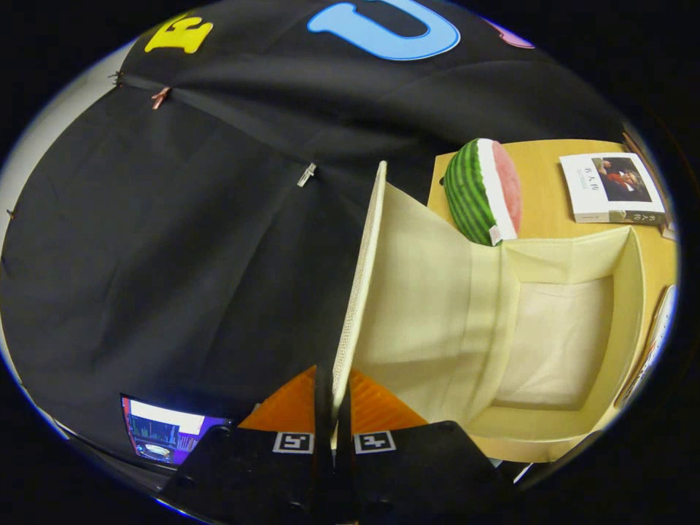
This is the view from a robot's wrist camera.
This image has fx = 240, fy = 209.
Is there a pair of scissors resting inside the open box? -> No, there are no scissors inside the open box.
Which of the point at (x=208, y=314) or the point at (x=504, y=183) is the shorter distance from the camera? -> the point at (x=504, y=183)
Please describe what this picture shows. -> A gripper with black and orange fingers holds the raised lid of an open cream-colored fabric box on a wooden surface, with a watermelon plush and a book nearby and a black cloth covering much of the background.
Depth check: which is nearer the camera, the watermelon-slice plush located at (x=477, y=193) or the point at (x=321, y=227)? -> the watermelon-slice plush located at (x=477, y=193)
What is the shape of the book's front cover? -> Roughly rectangular
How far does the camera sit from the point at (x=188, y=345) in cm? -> 56.8 centimeters
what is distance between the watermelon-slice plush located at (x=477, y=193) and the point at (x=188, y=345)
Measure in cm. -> 86.6 centimeters
